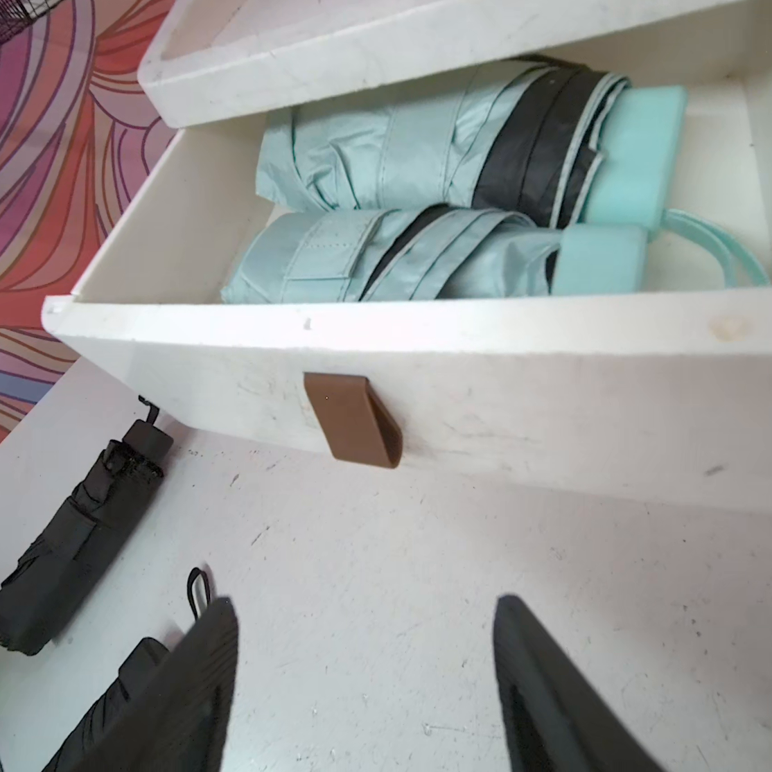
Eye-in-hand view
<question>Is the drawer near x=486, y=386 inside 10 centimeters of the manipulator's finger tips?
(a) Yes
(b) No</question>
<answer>(a) Yes</answer>
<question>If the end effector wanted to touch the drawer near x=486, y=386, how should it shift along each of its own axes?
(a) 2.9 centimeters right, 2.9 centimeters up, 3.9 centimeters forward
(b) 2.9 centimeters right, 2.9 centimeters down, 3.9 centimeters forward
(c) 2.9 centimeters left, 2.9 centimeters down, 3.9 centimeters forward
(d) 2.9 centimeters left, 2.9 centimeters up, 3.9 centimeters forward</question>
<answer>(a) 2.9 centimeters right, 2.9 centimeters up, 3.9 centimeters forward</answer>
